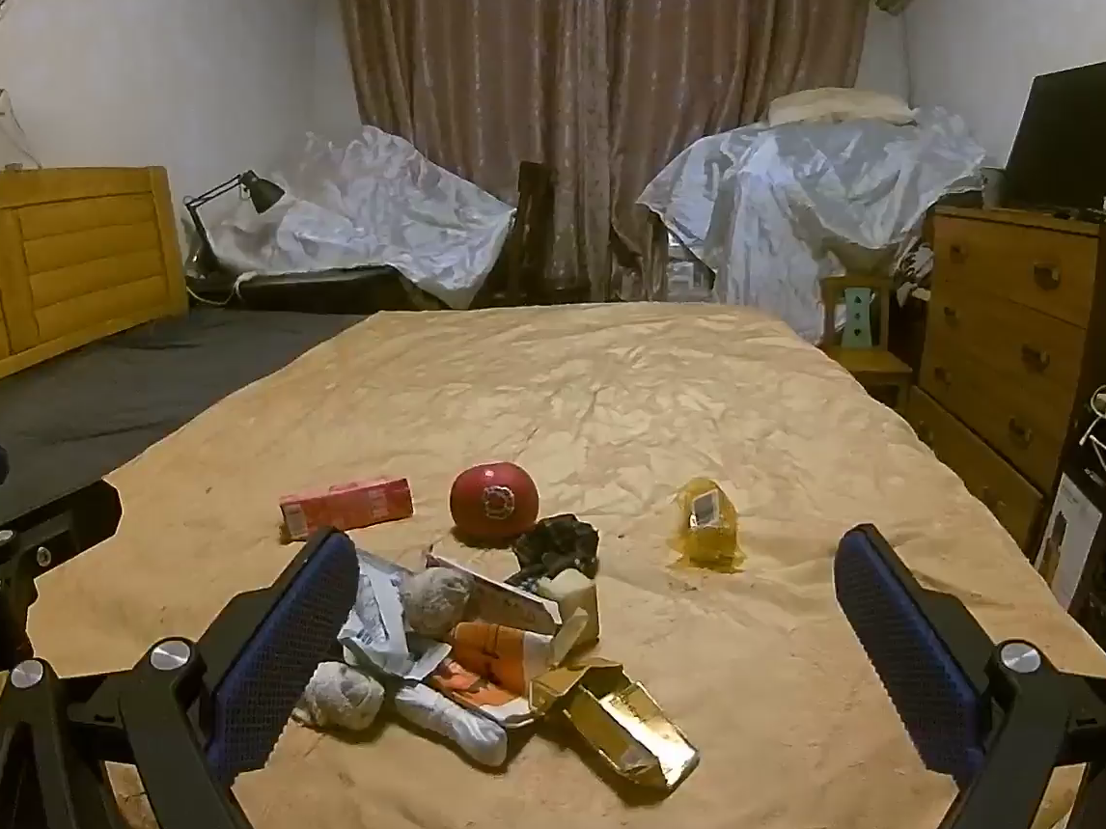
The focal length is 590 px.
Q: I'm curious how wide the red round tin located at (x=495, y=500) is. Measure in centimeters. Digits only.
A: 7.8
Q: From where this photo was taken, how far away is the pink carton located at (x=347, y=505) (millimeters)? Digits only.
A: 504
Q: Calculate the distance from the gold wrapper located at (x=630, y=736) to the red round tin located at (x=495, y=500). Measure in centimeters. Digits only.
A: 25.4
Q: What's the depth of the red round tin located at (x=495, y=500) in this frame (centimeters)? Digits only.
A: 48.4
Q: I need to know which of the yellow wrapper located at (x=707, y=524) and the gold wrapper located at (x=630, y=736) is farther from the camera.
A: yellow wrapper
